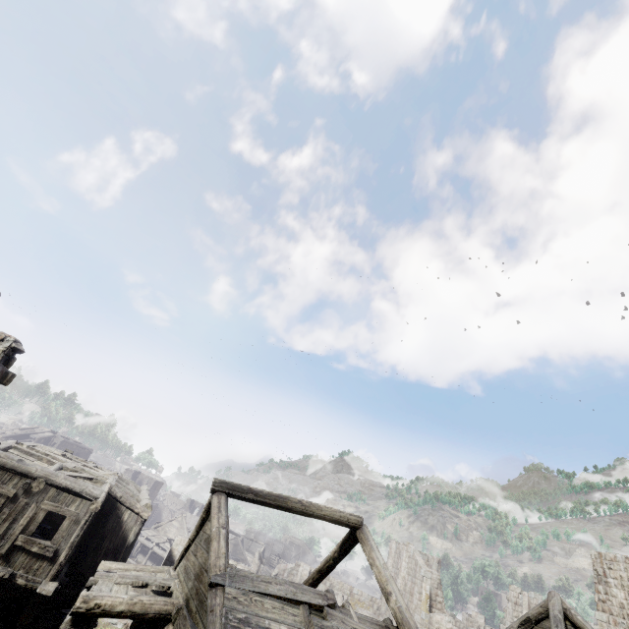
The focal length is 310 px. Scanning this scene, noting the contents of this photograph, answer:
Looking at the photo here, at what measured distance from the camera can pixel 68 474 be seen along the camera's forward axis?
1395cm

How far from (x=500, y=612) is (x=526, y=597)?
43669mm

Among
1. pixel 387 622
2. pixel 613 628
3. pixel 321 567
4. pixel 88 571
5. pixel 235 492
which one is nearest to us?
pixel 387 622

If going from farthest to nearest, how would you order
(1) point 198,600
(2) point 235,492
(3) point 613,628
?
(3) point 613,628, (2) point 235,492, (1) point 198,600

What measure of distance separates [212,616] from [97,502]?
33.6ft

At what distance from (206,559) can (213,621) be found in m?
2.38

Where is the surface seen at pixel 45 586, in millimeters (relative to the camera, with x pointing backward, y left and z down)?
(-11094, 9482, 9586)

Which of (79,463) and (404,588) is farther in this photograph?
(404,588)

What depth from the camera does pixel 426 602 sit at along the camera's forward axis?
27812 mm

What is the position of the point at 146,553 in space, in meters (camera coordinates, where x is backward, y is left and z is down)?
(-42.56, 22.68, 32.39)

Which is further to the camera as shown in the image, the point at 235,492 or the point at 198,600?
the point at 235,492

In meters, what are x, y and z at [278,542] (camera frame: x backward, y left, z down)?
(-74.44, 8.49, 53.85)

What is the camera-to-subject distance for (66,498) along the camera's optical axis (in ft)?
41.2

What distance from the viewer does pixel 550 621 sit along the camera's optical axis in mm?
11438

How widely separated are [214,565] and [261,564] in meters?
38.1

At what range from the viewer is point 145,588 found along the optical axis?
9375 millimetres

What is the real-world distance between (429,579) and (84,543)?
29.5m

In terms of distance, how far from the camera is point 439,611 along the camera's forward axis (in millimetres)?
28062

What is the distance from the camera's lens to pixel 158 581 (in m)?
9.74

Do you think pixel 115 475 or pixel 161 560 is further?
pixel 161 560

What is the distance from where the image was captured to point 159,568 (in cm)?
1152

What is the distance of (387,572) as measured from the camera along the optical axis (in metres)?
8.66

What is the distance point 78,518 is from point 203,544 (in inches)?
299
